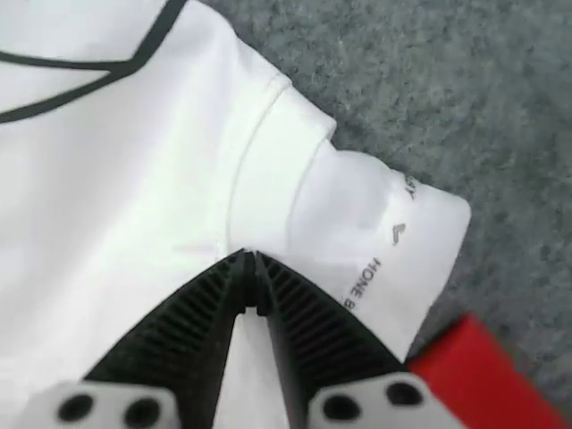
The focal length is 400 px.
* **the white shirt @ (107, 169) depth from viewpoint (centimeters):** 12.5
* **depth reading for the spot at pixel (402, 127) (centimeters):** 13.8
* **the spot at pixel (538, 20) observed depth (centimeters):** 13.3
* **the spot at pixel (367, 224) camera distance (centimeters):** 12.8
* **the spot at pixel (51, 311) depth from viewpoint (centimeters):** 13.4
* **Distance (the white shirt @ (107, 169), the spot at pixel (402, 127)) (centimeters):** 9.7
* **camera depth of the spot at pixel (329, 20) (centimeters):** 12.7
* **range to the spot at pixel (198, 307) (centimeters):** 10.5
